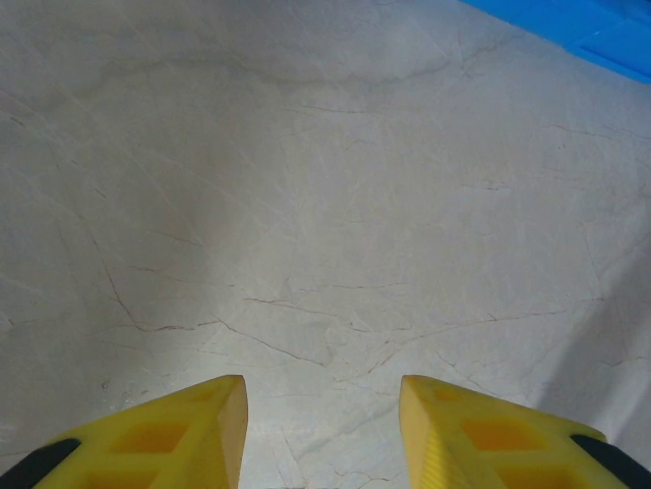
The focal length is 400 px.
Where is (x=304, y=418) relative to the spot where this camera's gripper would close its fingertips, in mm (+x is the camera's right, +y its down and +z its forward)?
(-9, 55, 115)

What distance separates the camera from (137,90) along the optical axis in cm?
16.9

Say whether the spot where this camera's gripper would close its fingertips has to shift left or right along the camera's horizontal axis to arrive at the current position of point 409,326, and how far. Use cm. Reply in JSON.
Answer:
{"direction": "right", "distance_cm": 5.0}

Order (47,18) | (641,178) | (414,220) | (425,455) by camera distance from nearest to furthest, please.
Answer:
(425,455) → (47,18) → (414,220) → (641,178)

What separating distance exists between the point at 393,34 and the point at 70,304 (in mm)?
201

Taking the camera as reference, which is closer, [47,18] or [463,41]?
[47,18]

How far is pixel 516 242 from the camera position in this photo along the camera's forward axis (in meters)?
0.248

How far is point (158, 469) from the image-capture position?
56 mm

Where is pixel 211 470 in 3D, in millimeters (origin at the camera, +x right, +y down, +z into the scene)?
(-18, 37, 66)

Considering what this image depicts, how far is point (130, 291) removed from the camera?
174mm

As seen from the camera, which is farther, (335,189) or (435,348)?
(435,348)

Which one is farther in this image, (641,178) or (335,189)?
(641,178)

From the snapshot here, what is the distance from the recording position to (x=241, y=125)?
0.185 m

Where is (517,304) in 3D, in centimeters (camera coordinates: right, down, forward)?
(12.5, 3.7, 25.2)

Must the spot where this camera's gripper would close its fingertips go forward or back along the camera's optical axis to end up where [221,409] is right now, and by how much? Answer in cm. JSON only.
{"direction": "back", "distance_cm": 2.0}

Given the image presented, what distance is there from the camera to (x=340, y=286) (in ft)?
0.685

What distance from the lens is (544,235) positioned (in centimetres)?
25.5

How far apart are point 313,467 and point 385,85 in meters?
0.205

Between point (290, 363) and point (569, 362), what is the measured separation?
0.658 feet

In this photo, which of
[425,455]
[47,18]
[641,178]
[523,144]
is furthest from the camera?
[641,178]

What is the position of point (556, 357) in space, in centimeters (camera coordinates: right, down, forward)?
(16.1, 7.5, 26.8)

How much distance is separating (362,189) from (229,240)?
73mm

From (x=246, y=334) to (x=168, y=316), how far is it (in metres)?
0.037

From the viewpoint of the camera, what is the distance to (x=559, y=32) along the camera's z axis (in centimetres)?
20.6

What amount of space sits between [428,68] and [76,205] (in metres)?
0.186

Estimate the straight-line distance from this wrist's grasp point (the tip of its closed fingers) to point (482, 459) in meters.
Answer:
0.042

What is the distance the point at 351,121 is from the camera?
0.203 metres
